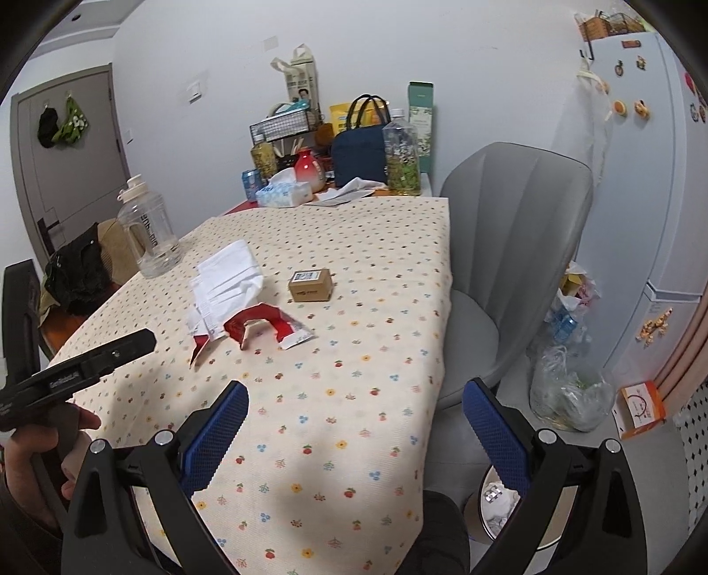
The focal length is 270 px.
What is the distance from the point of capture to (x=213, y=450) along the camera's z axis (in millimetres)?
73

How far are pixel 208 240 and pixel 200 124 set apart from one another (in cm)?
96.9

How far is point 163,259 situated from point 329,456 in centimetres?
54.9

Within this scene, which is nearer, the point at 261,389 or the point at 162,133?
the point at 261,389

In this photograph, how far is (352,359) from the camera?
253mm

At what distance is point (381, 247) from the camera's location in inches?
16.92

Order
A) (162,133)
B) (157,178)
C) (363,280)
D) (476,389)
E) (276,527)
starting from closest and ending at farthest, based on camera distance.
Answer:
(476,389)
(276,527)
(363,280)
(162,133)
(157,178)

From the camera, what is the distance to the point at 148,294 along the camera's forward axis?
426 millimetres

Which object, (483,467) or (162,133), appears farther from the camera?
(162,133)

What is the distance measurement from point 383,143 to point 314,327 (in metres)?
0.59

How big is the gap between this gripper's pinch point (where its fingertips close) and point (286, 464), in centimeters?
10.8

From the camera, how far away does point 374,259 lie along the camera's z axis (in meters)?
0.40

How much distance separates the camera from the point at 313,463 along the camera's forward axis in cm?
17.3

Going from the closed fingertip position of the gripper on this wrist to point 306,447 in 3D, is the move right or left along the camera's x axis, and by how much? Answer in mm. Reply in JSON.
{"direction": "left", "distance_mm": 37}

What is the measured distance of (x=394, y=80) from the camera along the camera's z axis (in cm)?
76.7

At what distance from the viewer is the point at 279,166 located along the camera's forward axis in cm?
91.8

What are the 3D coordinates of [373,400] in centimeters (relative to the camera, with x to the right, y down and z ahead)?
(1.6, 7.9, 21.4)

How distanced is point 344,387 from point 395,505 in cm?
11.0

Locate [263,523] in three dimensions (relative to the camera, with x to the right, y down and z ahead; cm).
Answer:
(-6.3, 15.2, 13.5)

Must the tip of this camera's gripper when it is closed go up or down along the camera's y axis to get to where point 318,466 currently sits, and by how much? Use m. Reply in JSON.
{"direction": "down", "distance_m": 0.082}

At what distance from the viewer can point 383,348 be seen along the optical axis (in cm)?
25.8

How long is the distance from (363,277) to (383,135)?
0.46 metres

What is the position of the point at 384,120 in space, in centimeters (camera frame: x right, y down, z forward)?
(9.1, -54.6, 67.6)

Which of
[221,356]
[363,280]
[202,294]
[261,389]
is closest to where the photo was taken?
[261,389]

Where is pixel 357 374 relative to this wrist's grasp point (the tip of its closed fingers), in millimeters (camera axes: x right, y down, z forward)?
(2, 27, 107)

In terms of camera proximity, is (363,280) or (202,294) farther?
(363,280)

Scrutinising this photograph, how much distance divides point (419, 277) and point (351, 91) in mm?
940
